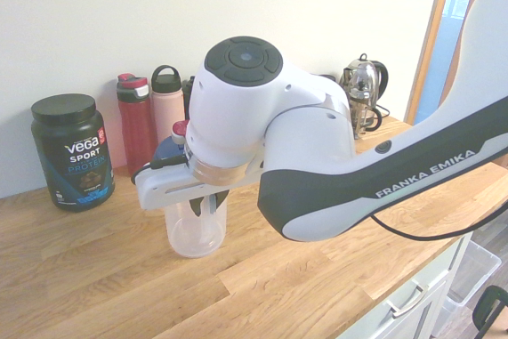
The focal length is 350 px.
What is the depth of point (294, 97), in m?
0.336
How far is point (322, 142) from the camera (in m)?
0.322
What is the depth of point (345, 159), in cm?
30.6
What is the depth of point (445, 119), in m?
0.268
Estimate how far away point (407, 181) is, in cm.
28.4
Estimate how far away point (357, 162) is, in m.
0.297
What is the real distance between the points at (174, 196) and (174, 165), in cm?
6.2
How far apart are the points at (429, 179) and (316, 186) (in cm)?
9.5
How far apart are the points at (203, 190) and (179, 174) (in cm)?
6.1
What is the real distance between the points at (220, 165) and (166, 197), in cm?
11.5
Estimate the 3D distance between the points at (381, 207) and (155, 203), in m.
0.285
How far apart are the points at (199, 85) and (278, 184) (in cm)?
11.5
